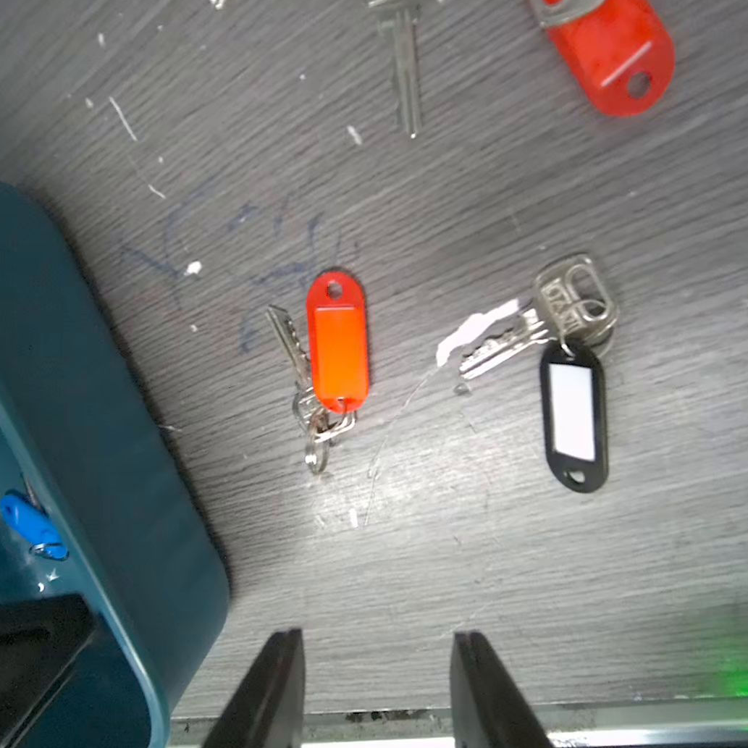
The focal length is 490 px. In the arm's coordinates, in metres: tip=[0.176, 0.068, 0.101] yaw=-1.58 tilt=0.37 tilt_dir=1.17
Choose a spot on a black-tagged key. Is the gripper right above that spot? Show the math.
Black-tagged key: at (574, 421)
Spot straight below the gripper: (483, 441)
Gap right in the image: about 0.030 m
Gap up in the image: about 0.015 m
Image right, in the arm's axes = (cos(yaw), sin(yaw)) = (cos(-1.58), sin(-1.58)) = (-0.009, -1.000)
Image up, in the arm's axes = (-sin(yaw), cos(yaw)) = (1.000, -0.009)
Move = gap right * image right + gap up * image up = 0.030 * (-0.009, -1.000) + 0.015 * (1.000, -0.009) = (0.015, -0.030) m
New position = tip + move = (0.176, 0.068) + (0.015, -0.030) = (0.191, 0.038) m
Distance to move = sqrt(0.015^2 + (-0.030)^2) = 0.034 m
Lined up (within 0.02 m)? 0.034 >= 0.02, so no
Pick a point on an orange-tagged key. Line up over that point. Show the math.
Orange-tagged key: at (337, 345)
Spot straight below the gripper: (483, 441)
Gap right in the image: about -0.055 m
Gap up in the image: about 0.031 m
Image right, in the arm's axes = (cos(yaw), sin(yaw)) = (cos(-1.58), sin(-1.58)) = (-0.009, -1.000)
Image up, in the arm's axes = (-sin(yaw), cos(yaw)) = (1.000, -0.009)
Move = gap right * image right + gap up * image up = -0.055 * (-0.009, -1.000) + 0.031 * (1.000, -0.009) = (0.031, 0.055) m
New position = tip + move = (0.176, 0.068) + (0.031, 0.055) = (0.207, 0.123) m
Distance to move = sqrt(0.031^2 + 0.055^2) = 0.063 m
Lined up to begin with (within 0.02 m)? 0.063 >= 0.02, so no
